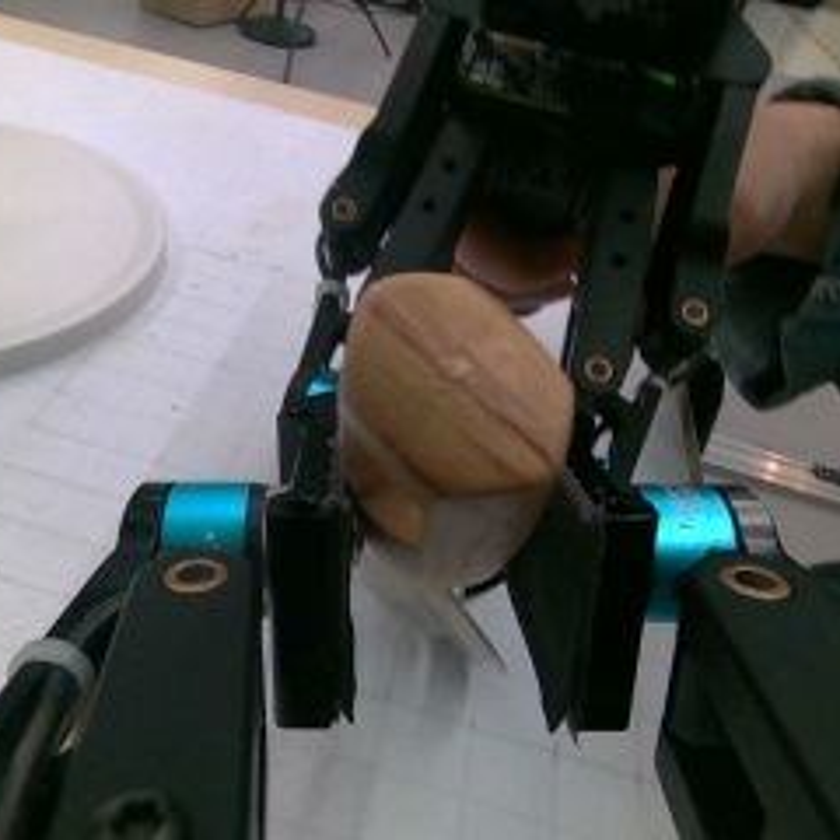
1. need width of the wooden handle
Give it in metres. Roughly is fine. Leave out the unit.
0.03
2. What is the distance between the camera and the wooden handle? Give it in metres. Roughly is fine. Leave out the unit.
0.08
